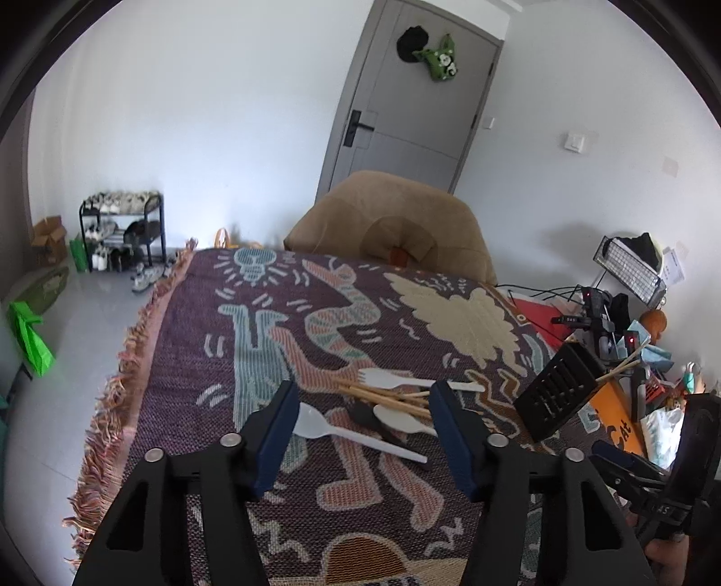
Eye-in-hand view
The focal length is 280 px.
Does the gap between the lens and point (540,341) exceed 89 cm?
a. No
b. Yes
a
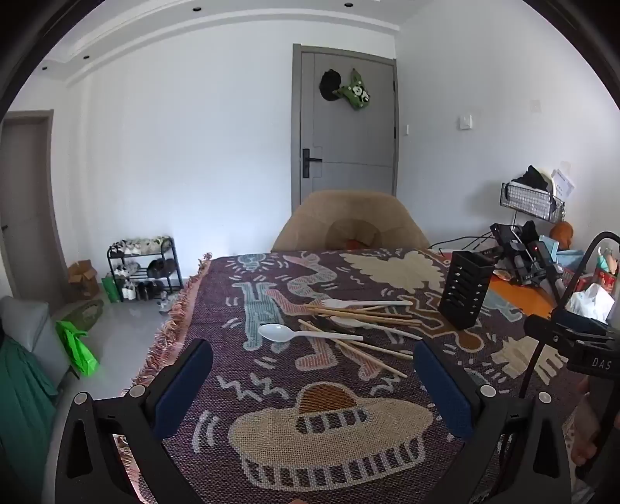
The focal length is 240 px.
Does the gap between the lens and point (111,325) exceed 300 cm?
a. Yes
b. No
b
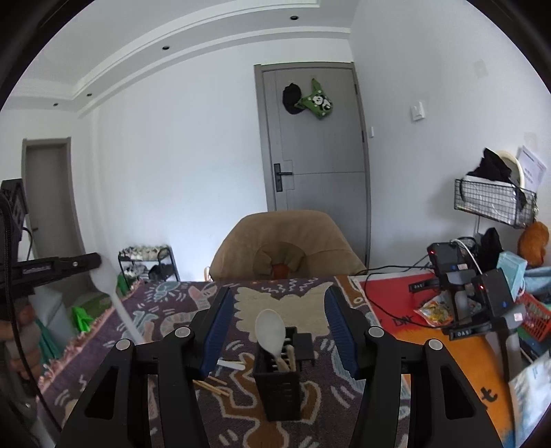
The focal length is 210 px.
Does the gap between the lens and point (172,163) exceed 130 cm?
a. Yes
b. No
a
